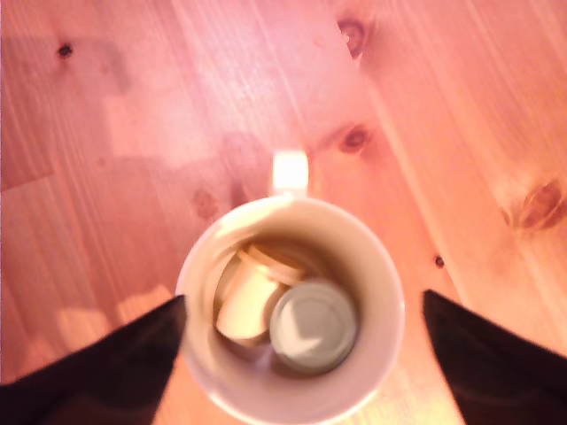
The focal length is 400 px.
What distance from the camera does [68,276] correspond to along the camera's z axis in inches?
8.34

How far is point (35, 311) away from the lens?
207 millimetres

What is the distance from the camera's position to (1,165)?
21.9cm

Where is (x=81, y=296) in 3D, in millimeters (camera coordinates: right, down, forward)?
(-107, 42, 211)

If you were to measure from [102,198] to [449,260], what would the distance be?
0.654 ft

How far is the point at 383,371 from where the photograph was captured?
141 mm

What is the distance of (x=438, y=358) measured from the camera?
0.115m

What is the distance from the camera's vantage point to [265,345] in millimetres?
196

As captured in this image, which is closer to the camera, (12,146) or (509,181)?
(12,146)

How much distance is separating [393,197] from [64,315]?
0.627 feet

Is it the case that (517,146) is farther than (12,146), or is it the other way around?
(517,146)

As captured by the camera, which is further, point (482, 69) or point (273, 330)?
point (482, 69)

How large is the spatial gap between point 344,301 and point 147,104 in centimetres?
15.8

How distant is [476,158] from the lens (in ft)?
0.807

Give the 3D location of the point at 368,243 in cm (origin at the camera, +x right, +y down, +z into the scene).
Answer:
(3.1, 1.1, 15.1)

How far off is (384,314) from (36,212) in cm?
18.8

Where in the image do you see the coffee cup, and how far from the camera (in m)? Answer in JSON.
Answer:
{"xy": [289, 311], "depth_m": 0.177}

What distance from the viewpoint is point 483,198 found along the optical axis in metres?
0.242
